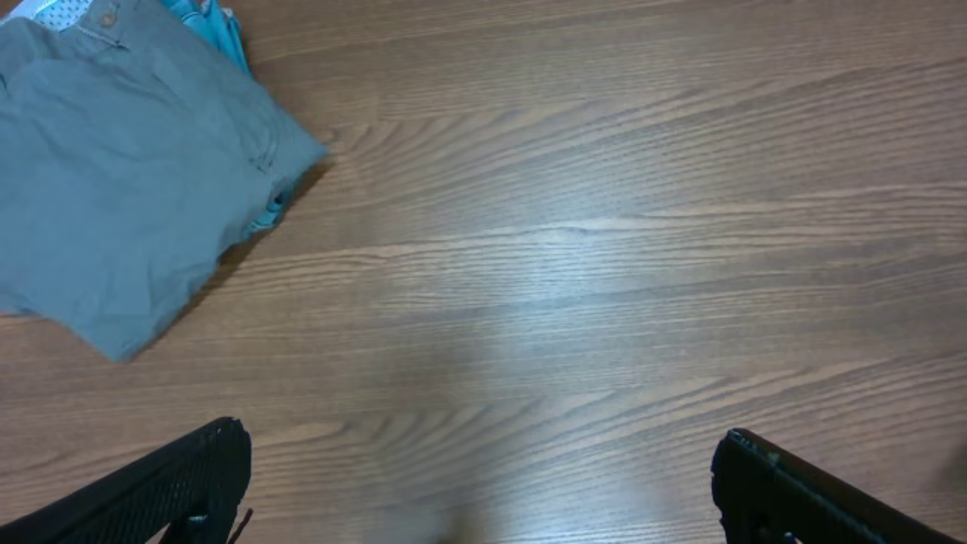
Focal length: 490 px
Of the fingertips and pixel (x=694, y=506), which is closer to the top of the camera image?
The fingertips are closer to the top edge than pixel (x=694, y=506).

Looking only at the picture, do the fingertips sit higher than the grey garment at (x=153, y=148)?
No.

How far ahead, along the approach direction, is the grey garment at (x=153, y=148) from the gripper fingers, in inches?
It's 13.0 inches.

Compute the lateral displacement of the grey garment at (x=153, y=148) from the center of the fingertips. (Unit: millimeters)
Maybe 272 millimeters to the left.

